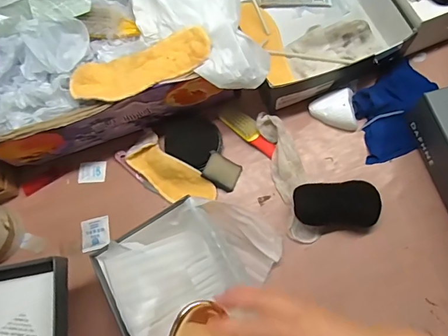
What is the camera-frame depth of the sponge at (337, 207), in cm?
61.3
